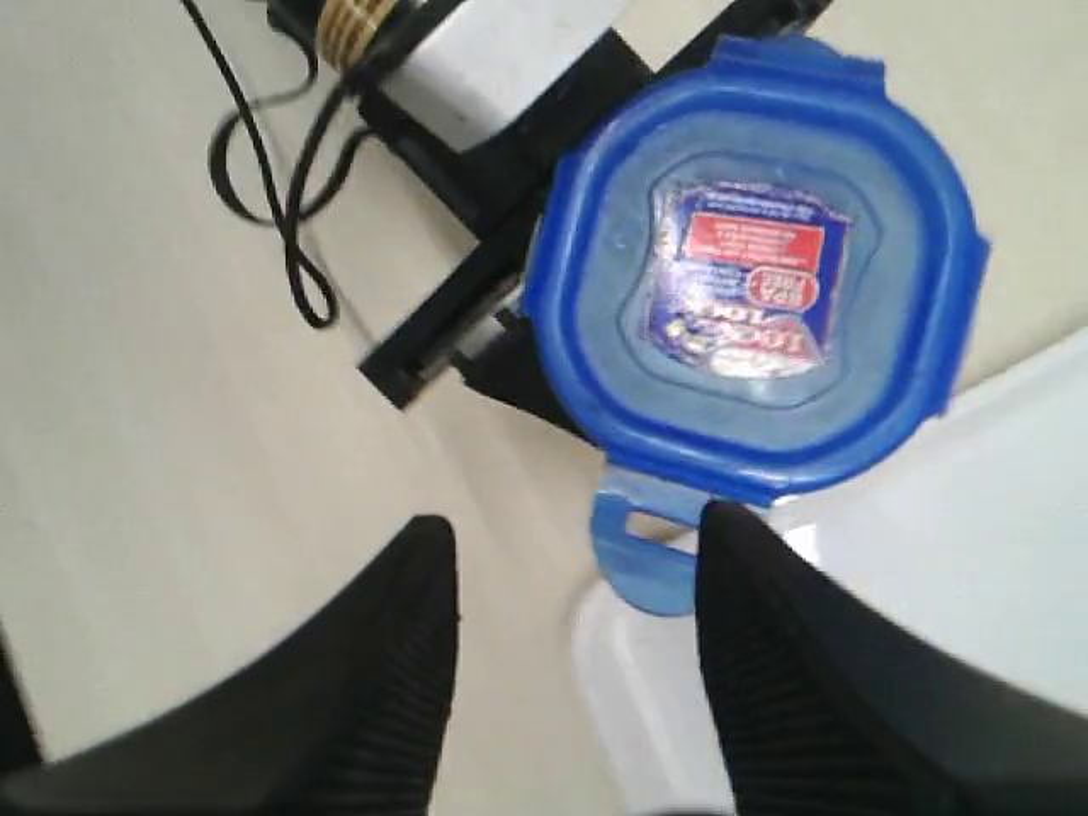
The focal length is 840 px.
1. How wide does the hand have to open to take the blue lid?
roughly 89 mm
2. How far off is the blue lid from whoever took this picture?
roughly 169 mm
